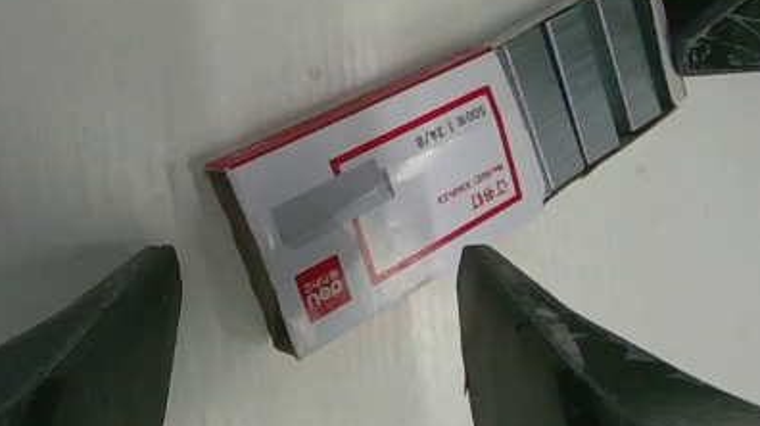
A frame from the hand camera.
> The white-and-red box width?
40 mm
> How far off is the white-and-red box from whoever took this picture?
167 mm
